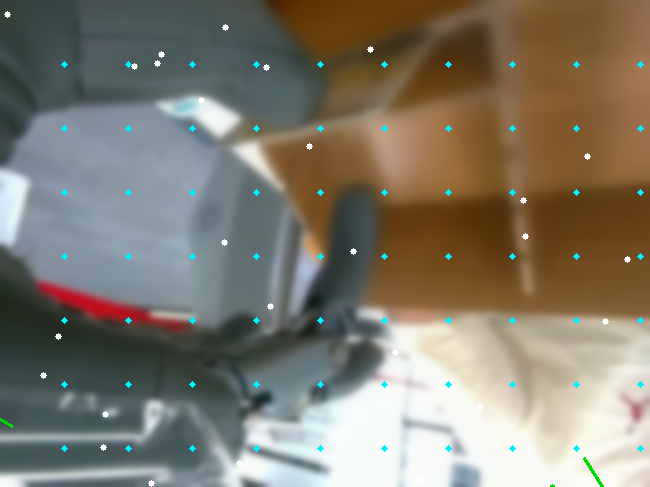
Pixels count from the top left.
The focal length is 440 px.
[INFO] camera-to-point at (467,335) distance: 63.8 centimetres
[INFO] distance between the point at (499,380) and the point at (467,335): 7.5 centimetres
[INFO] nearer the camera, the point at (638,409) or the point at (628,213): the point at (628,213)
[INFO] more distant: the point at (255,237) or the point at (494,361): the point at (255,237)
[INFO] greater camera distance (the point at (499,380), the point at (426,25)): the point at (499,380)
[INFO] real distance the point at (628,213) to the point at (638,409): 52.3 centimetres
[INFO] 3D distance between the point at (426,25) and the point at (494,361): 59.0 centimetres
